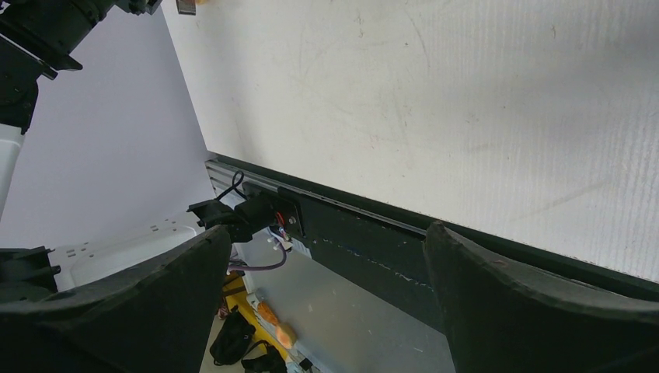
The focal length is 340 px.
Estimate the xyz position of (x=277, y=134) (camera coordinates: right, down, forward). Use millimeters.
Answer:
(-84, -88, 531)

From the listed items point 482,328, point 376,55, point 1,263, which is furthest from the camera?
point 1,263

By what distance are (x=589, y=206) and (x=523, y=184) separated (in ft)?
0.15

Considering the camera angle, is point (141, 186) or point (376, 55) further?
point (141, 186)

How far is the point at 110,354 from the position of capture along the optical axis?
6.9cm

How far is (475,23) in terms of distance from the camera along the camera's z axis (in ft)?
0.82

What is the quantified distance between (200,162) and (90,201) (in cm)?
24.7

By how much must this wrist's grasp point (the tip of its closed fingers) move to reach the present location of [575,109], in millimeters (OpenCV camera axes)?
(167, -72, 75)

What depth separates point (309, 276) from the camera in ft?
2.14

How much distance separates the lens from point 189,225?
529mm

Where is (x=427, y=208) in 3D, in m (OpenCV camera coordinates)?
(0.104, 0.020, 0.357)

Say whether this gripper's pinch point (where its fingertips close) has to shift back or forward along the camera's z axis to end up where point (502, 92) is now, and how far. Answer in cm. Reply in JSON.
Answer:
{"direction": "forward", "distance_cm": 10.6}

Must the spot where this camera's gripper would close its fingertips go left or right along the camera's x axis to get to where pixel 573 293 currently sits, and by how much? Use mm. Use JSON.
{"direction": "right", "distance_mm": 54}

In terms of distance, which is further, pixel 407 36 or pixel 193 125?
pixel 193 125

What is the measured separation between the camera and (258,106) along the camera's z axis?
54.2 centimetres

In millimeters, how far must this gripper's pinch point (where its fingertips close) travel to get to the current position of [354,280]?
400

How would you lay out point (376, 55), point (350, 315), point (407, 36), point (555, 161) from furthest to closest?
point (350, 315)
point (376, 55)
point (407, 36)
point (555, 161)

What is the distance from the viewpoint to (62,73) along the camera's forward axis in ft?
2.07

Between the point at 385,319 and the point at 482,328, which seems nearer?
the point at 482,328

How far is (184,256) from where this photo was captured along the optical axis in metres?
0.10

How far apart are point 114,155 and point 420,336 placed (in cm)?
69.7

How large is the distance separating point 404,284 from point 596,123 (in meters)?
0.29

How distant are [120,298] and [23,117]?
389 millimetres

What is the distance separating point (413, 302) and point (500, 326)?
37.7 centimetres

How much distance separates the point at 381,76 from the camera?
1.101 ft

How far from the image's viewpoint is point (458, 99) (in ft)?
0.93

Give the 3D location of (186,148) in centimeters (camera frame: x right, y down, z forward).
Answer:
(-34.9, -10.1, 81.2)
